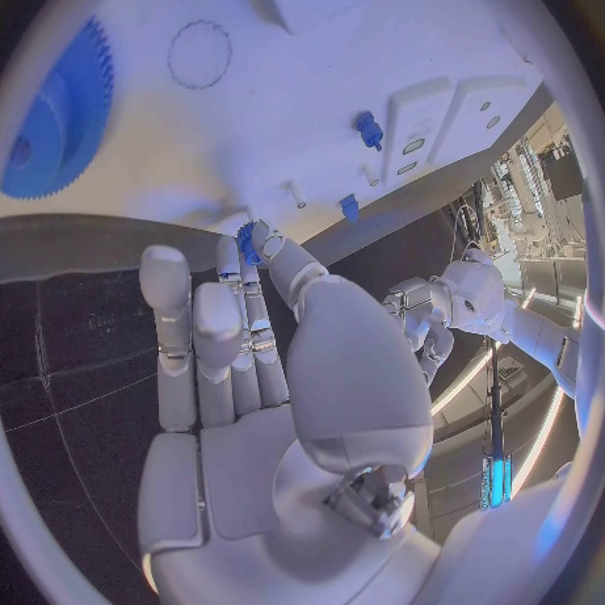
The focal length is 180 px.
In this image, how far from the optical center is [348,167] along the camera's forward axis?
5.49 inches

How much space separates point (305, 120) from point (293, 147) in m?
0.019

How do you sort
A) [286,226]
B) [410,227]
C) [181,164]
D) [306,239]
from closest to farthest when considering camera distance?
[181,164]
[286,226]
[306,239]
[410,227]

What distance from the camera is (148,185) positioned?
64mm

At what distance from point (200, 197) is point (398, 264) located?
717mm

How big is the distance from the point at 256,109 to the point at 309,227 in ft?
0.591

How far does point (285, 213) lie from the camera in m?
0.175

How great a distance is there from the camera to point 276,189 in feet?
0.431

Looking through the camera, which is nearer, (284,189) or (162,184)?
(162,184)

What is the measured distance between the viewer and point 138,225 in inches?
3.19

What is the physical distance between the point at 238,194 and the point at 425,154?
0.628 ft

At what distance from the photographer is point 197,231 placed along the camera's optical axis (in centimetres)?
12.8

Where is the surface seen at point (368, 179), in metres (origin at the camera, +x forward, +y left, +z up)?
(0.150, -0.065, 0.095)

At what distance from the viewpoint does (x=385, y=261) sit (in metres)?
0.664

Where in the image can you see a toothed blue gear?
(55, 112)

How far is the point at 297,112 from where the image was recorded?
0.073 m

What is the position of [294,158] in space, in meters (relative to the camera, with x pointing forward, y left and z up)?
(0.107, 0.004, 0.080)

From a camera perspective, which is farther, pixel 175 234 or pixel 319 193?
pixel 319 193
